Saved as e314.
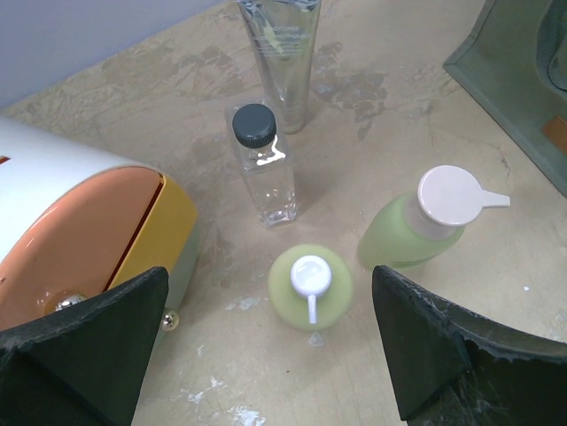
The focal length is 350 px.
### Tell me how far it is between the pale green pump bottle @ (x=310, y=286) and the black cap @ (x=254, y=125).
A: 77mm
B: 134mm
B: 134mm

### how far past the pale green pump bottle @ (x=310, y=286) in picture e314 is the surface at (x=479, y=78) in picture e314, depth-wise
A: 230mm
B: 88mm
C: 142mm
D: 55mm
A: 230mm

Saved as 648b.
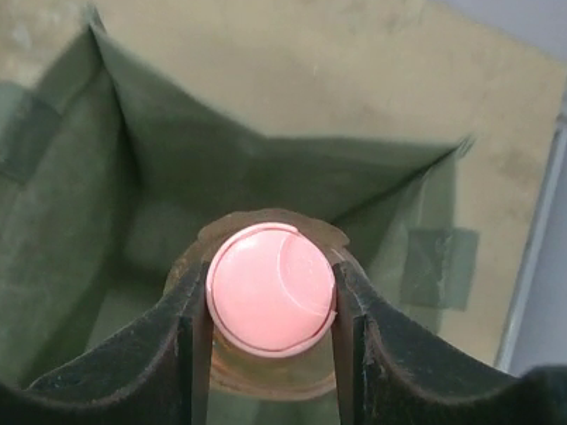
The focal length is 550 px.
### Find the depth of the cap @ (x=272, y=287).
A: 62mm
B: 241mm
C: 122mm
C: 122mm

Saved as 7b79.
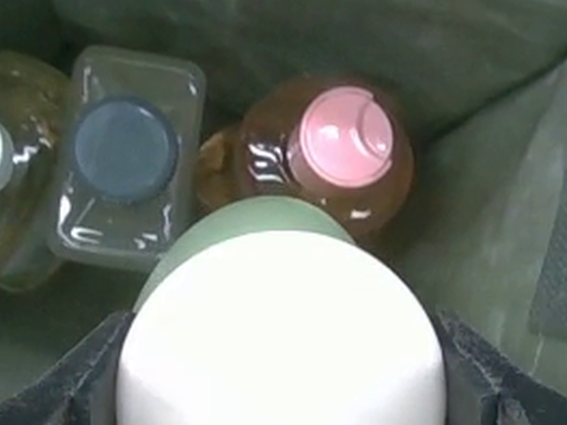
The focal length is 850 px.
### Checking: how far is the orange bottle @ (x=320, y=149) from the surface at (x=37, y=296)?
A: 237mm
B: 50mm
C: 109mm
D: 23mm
A: 237mm

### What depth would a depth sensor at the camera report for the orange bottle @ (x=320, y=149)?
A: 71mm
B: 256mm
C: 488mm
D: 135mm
B: 256mm

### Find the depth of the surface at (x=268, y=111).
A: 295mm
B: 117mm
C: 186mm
A: 295mm

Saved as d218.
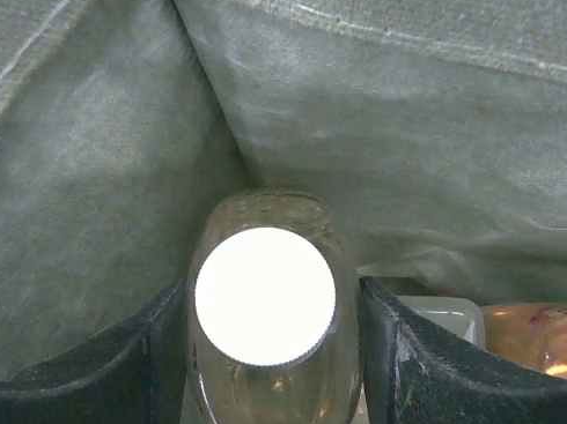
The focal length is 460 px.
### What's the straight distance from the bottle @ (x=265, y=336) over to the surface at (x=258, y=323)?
3mm

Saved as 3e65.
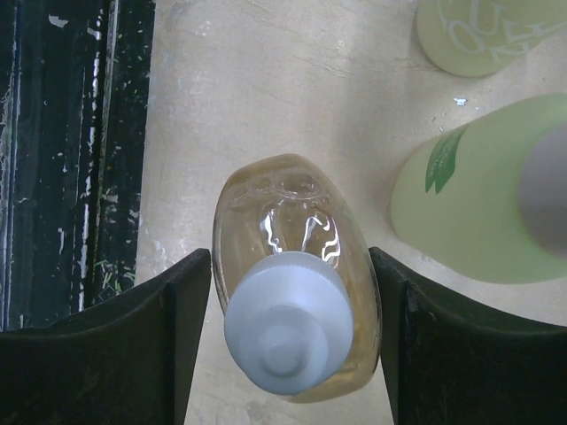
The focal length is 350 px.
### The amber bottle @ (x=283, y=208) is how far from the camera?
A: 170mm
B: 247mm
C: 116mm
C: 116mm

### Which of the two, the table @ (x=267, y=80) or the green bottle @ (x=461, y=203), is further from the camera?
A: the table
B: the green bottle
A: the table

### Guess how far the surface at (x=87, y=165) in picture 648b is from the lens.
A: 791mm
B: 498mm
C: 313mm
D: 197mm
C: 313mm

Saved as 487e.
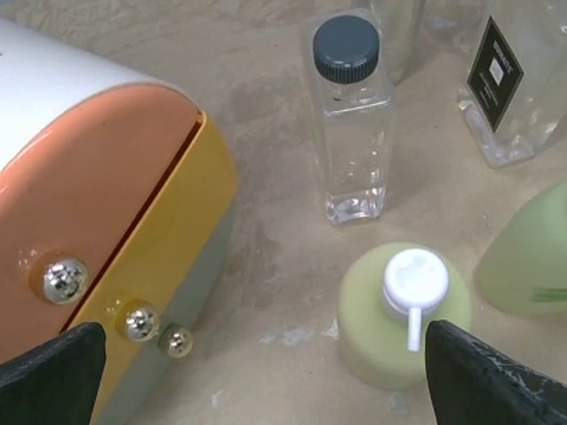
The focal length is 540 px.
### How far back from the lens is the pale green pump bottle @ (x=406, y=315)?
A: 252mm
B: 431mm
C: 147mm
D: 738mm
A: 252mm

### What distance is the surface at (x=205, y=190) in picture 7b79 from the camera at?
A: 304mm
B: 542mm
A: 304mm

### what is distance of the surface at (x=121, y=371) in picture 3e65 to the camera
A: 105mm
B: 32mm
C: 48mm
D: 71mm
D: 71mm

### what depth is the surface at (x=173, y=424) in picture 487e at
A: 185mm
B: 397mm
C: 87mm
B: 397mm

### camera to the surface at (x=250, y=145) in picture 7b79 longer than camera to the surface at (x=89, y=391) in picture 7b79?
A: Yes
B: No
A: Yes

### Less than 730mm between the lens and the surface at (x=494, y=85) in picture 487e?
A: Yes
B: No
A: Yes

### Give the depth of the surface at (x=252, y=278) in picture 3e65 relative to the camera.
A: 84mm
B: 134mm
A: 84mm

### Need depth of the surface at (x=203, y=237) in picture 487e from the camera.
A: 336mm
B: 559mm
A: 336mm

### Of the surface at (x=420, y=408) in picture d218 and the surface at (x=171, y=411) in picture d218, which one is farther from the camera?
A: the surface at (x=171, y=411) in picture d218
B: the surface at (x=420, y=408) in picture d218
A: the surface at (x=171, y=411) in picture d218

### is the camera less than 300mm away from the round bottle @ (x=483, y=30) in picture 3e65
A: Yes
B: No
A: Yes

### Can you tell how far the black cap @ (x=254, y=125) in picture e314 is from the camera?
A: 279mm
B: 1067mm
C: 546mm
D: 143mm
A: 279mm

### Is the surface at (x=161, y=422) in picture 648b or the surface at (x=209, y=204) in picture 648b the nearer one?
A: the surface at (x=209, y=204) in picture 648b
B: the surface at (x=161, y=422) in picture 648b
B: the surface at (x=161, y=422) in picture 648b

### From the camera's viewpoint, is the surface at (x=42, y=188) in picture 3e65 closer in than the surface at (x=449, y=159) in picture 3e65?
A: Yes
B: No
B: No

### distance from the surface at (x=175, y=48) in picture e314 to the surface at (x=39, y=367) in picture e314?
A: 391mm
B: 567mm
B: 567mm

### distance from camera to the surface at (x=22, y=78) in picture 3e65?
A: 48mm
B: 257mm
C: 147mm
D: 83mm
B: 257mm

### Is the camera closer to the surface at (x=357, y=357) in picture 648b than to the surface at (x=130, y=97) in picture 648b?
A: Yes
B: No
A: Yes

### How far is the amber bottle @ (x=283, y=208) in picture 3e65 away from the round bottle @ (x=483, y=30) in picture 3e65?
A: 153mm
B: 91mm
A: 153mm

